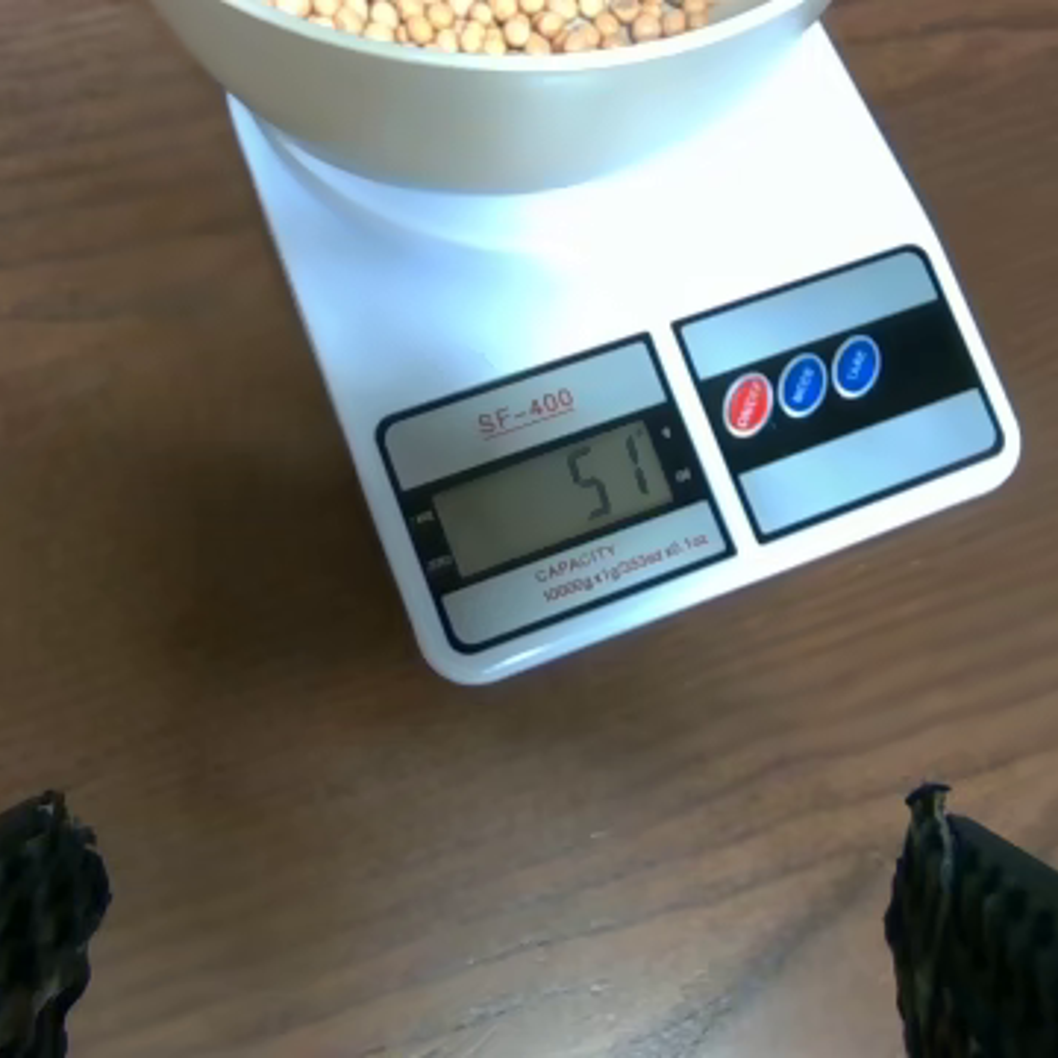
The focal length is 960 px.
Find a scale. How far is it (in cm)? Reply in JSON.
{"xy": [656, 365], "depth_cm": 22.2}
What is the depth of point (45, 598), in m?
0.219
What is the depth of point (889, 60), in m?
0.273
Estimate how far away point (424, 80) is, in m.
0.145
